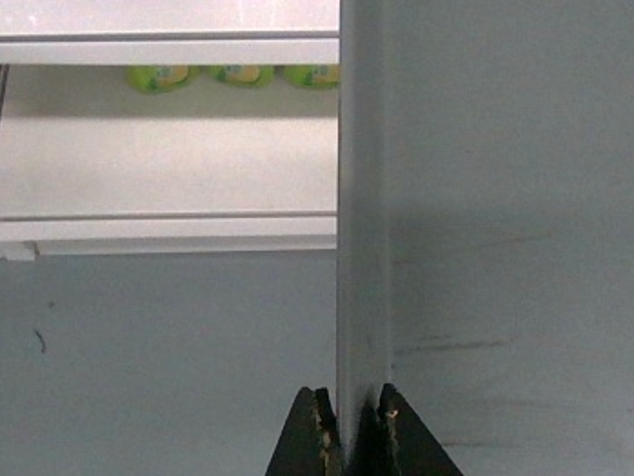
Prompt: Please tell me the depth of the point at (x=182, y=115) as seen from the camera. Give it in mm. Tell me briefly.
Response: Along the camera's viewing axis, the point at (x=182, y=115) is 958 mm out.

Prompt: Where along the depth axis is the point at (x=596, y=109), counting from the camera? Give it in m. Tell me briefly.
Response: The point at (x=596, y=109) lies at roughly 0.122 m from the camera.

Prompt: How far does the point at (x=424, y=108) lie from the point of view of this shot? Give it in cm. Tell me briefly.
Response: The camera sees the point at (x=424, y=108) at a depth of 13.0 cm.

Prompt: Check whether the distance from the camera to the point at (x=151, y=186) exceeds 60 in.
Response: No

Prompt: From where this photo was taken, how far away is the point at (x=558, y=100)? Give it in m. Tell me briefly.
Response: The distance from the camera to the point at (x=558, y=100) is 0.122 m.

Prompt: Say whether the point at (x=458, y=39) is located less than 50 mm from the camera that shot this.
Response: No

